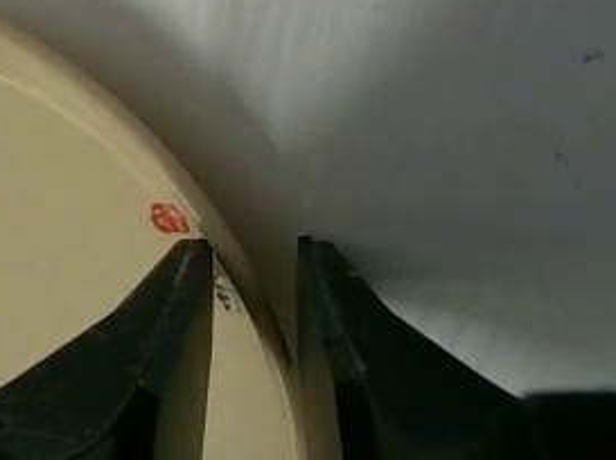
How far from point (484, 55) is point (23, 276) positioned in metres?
0.104

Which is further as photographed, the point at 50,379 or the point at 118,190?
the point at 118,190

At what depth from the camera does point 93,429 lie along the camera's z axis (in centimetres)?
7.0

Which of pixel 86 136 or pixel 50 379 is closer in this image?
pixel 50 379

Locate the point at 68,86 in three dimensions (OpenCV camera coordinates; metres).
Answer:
(-0.040, -0.024, 0.145)

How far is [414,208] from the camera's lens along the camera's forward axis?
5.34 inches

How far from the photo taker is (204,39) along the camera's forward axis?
139 millimetres

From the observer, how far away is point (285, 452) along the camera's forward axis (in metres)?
0.159

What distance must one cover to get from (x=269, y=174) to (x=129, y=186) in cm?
2.5

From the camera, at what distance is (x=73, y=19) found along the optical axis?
149 mm

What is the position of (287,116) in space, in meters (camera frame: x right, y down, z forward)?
(-0.003, -0.018, 0.138)

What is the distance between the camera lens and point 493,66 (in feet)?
0.389

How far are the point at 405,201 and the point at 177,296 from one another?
41mm

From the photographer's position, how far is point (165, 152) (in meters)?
0.147

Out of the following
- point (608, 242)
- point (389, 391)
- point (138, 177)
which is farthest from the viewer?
point (138, 177)

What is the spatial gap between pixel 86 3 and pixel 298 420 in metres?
0.079

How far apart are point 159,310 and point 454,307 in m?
0.052

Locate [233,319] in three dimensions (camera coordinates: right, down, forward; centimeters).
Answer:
(-1.3, 1.5, 15.1)

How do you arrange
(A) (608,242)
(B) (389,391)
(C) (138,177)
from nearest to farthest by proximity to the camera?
1. (B) (389,391)
2. (A) (608,242)
3. (C) (138,177)

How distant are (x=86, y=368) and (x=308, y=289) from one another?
0.131 ft

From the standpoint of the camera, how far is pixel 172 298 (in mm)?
111

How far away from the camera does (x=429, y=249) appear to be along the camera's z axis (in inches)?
5.42
